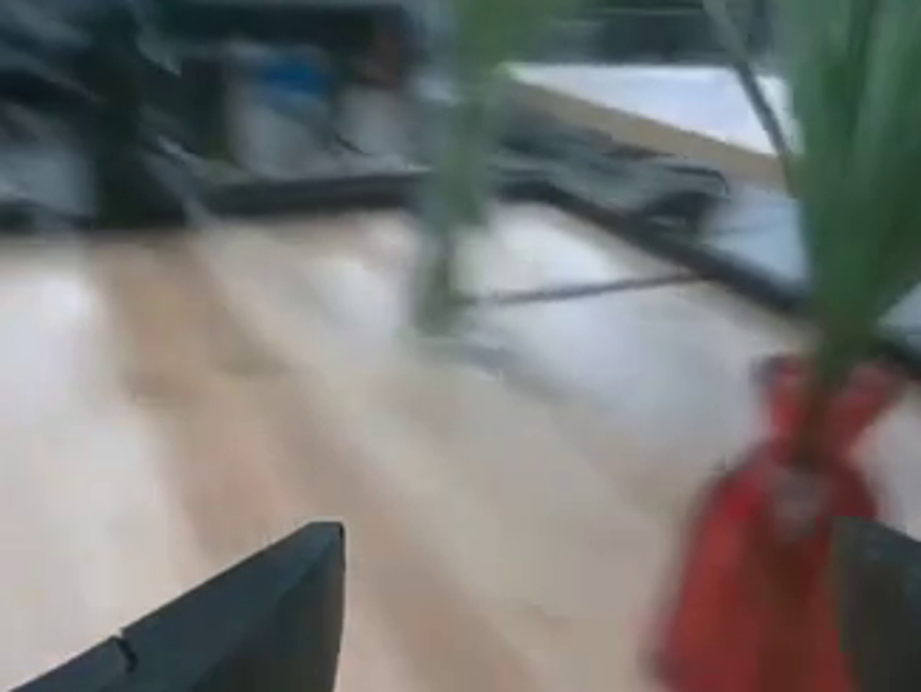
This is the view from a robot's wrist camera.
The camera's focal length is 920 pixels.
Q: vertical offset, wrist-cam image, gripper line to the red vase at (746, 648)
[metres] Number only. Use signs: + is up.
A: -0.103
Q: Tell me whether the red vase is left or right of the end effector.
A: right
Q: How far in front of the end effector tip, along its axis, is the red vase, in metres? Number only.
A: 0.124
